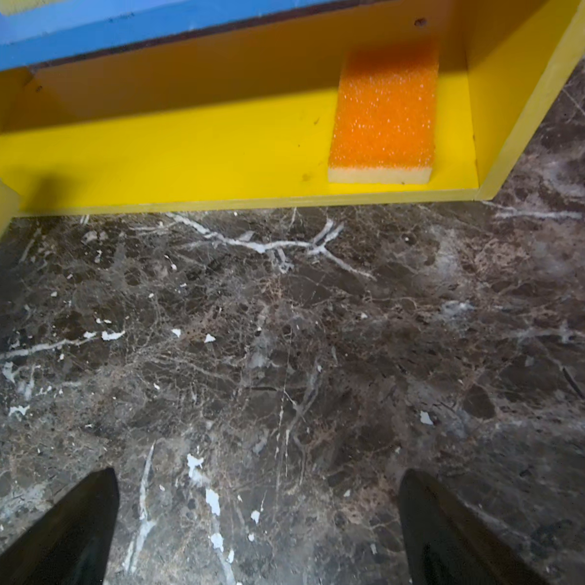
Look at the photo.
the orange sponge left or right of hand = right
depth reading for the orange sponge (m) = 0.24
